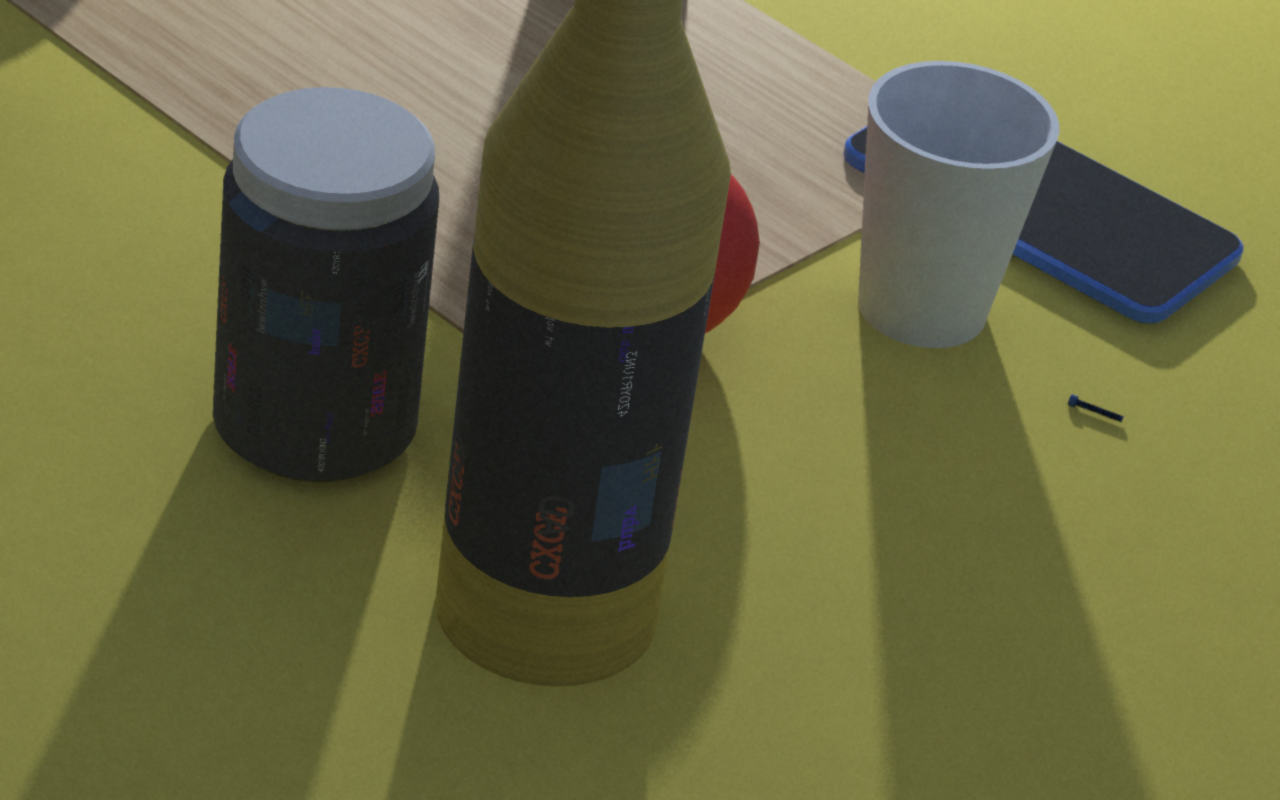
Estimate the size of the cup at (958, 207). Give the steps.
True size ≈ 10.9 cm
Edge pixels: (951, 346), (966, 63)
Size in pixels = √((966 − 951)² + (346 − 63)²) = 283 px
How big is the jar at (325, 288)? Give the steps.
True size ≈ 13.8 cm
Edge pixels: (315, 481), (337, 88)
Size in pixels = √((337 − 315)² + (481 − 88)²) = 394 px
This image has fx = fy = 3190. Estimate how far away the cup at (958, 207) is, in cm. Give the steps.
Distance = focal length × true size / size in pixels = 3190 × 10.9 / 283 = 122.9 cm
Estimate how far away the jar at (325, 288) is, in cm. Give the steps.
Distance = focal length × true size / size in pixels = 3190 × 13.8 / 394 = 111.7 cm
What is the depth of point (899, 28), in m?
1.42
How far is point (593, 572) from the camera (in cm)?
102.8
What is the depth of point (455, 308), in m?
1.21
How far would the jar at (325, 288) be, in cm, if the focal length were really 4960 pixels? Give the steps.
Distance = focal length × true size / size in pixels = 4960 × 13.8 / 394 = 173.7 cm
